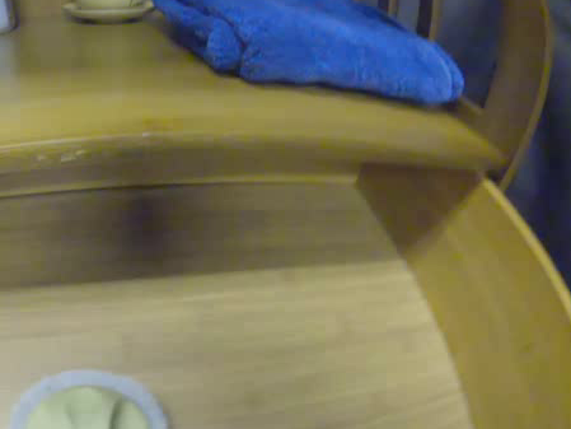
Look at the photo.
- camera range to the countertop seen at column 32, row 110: 16.1 centimetres
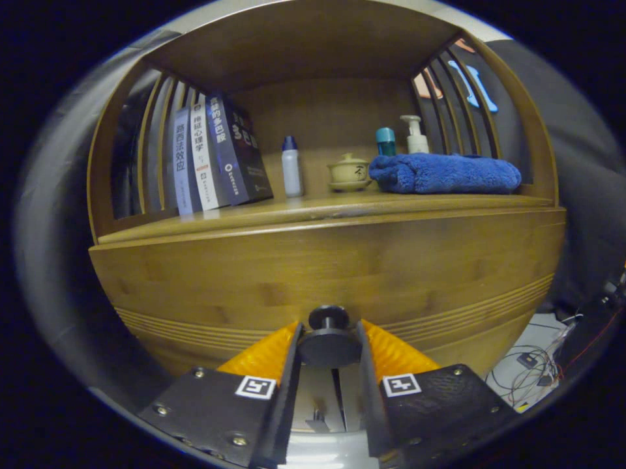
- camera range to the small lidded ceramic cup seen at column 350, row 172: 36.0 centimetres
